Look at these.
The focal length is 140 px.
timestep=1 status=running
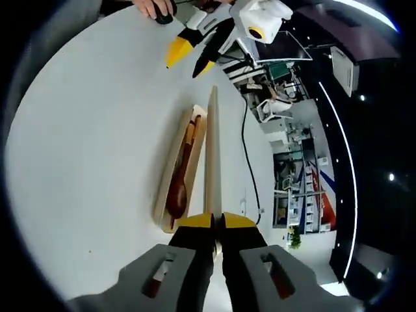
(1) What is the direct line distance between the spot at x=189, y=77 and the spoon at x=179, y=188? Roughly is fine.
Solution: I'd say 254 mm.
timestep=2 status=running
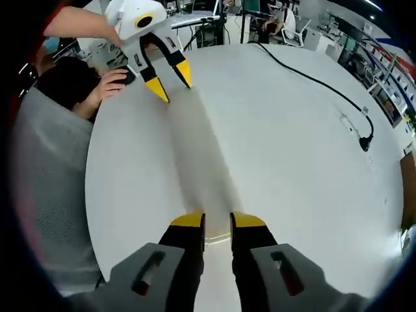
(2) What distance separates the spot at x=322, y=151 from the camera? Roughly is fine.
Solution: Depth: 182 mm.
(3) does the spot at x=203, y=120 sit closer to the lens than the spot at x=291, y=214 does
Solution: No.
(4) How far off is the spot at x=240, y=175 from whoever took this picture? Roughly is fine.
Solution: 176 mm or so.
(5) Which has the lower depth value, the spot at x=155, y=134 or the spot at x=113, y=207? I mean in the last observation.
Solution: The spot at x=113, y=207, it seems.
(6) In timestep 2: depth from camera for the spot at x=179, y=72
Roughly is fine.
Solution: About 191 mm.
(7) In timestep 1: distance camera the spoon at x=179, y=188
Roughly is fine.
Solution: The spoon at x=179, y=188 sits about 204 mm away.
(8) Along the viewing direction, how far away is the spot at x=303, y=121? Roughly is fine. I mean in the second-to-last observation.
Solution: About 4285 mm from the camera.
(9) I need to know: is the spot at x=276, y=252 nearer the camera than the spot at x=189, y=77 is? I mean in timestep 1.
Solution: Yes.
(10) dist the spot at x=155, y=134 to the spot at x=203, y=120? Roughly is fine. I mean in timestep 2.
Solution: They're about 85 mm apart.
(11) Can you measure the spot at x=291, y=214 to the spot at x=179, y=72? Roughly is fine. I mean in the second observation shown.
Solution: Somewhere around 265 mm.
